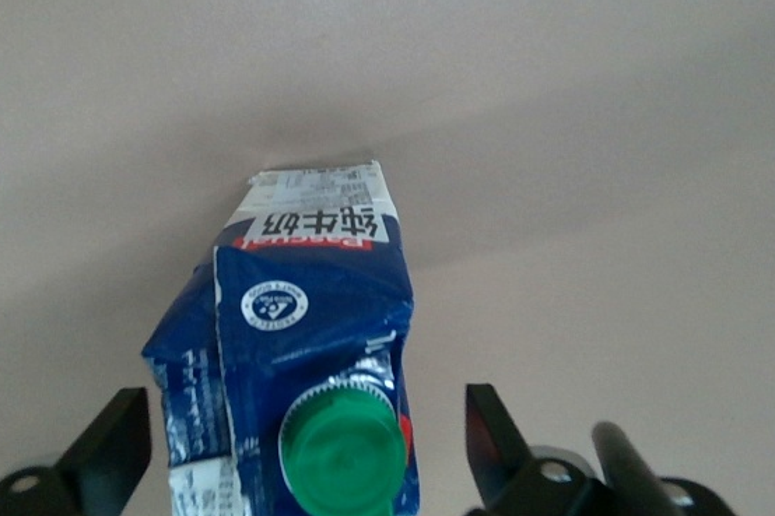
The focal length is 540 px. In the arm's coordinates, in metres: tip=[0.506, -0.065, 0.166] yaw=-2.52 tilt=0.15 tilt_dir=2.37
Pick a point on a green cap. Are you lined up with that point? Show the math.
Green cap: at (343, 463)
Going straight down, the gripper lands at: (307, 394)
Gap right in the image: about 0.009 m
Gap up in the image: about 0.006 m (as if seen from straight overhead; perspective puts the point's pixel below the landing spot)
Image right, in the arm's axes = (cos(yaw), sin(yaw)) = (cos(-2.52), sin(-2.52)) = (-0.813, -0.582)
Image up, in the arm's axes = (-sin(yaw), cos(yaw)) = (0.582, -0.813)
Move = gap right * image right + gap up * image up = 0.009 * (-0.813, -0.582) + 0.006 * (0.582, -0.813) = (-0.004, -0.010) m
New position = tip + move = (0.506, -0.065) + (-0.004, -0.010) = (0.502, -0.075) m
Length of the move = sqrt((-0.004)^2 + (-0.010)^2) = 0.011 m
Lined up (within 0.02 m)? 0.011 < 0.02, so yes
